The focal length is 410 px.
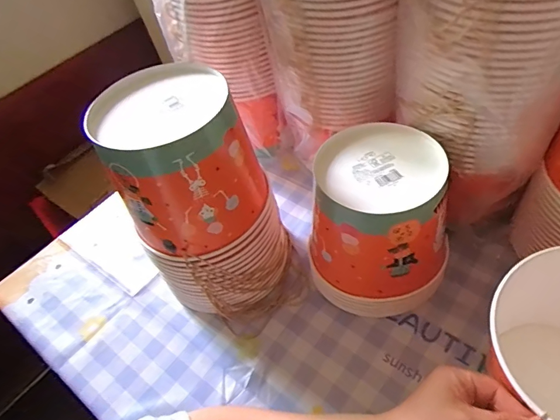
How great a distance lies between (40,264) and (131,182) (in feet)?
1.16

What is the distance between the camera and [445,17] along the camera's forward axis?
12.85 inches

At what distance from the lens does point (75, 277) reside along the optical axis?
1.932ft

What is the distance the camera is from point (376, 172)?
1.356 ft

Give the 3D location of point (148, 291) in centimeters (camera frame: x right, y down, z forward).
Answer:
(-17.7, 10.9, 56.1)

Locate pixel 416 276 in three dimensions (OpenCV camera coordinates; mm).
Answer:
(148, 72, 437)

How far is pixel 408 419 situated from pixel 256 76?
443 millimetres

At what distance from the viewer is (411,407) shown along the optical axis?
1.032 feet

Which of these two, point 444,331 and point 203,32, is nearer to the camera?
point 444,331

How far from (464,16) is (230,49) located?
0.30 meters

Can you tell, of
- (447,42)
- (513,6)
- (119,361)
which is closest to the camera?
(513,6)

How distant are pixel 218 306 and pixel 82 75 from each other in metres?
0.77

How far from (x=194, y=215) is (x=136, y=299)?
23.2 centimetres

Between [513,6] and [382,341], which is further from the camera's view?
[382,341]

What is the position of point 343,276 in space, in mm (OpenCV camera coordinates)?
(70, 74, 448)

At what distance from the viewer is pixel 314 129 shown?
0.53 metres

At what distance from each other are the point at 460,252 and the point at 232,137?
1.124 feet

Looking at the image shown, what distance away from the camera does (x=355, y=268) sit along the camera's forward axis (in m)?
0.43

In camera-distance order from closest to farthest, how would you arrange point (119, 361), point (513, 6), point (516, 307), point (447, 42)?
1. point (513, 6)
2. point (447, 42)
3. point (516, 307)
4. point (119, 361)

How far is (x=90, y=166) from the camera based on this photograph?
1.03 metres

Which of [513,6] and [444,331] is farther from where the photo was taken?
[444,331]

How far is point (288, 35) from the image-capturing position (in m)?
0.44

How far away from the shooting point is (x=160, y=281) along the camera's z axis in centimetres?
56.7
